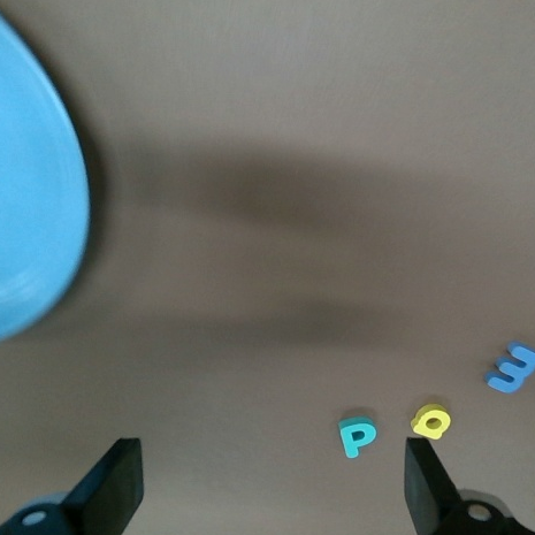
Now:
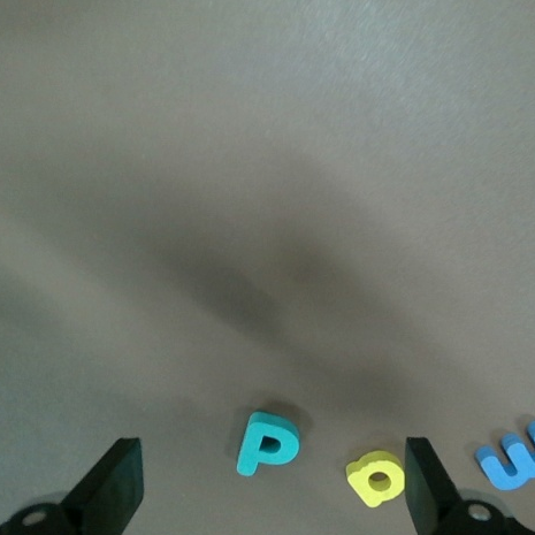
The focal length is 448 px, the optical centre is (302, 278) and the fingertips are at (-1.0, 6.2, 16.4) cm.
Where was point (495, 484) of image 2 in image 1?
[504, 392]
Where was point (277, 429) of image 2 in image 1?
[358, 425]
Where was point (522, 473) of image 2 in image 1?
[517, 377]
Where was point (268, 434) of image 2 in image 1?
[354, 430]
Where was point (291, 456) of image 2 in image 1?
[373, 435]
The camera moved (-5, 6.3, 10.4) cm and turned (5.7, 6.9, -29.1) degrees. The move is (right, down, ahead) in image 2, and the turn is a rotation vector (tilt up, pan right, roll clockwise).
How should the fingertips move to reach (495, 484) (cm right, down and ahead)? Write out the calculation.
Same point in image 1: (504, 392)
Lens distortion: small
Corrected for the turn = (504, 392) rotated by (-5.7, -6.9, 29.1) degrees = (360, 506)
Disparity in x = 360 − 495 = -135 px
Pixels from centre = 360 − 302 = 58 px
Depth = (focal length × move right − pixels from centre × move ahead) / disparity = (448 × (-5) − 58 × 10.4) / (-135) = (-2240 − 603.2) / (-135) = -2843.2 / (-135) = 21.1 cm
Right of the camera ≈ 9.1 cm
Down from the camera ≈ 9.8 cm
From the fingertips = (right, down, depth) − fingertips = (9.1, 9.8, 21.1) − (-1.0, 6.2, 16.4) = (10.1, 3.6, 4.7) cm
If I closed now, would that point be between the fingertips? no
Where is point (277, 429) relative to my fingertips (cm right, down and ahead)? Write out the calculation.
Same point in image 1: (358, 425)
Lens distortion: small
Corrected for the turn = (358, 425) rotated by (-5.7, -6.9, 29.1) degrees = (214, 470)
Disparity in x = 214 − 277 = -63 px
Pixels from centre = 214 − 302 = -88 px
Depth = (focal length × move right − pixels from centre × move ahead) / disparity = (448 × (-5) − (-88) × 10.4) / (-63) = (-2240 − (-915.2)) / (-63) = -1324.8 / (-63) = 21.0 cm
Right of the camera = (x − centre x) × depth / focal length = (277 − 302) × 21.0 / 448 = -1.2 cm
Down from the camera = (y − centre y) × depth / focal length = (429 − 278) × 21.0 / 448 = 7.1 cm
From the fingertips = (right, down, depth) − fingertips = (-1.2, 7.1, 21.0) − (-1.0, 6.2, 16.4) = (-0.2, 0.9, 4.6) cm
If I closed now, would that point be between the fingertips? no
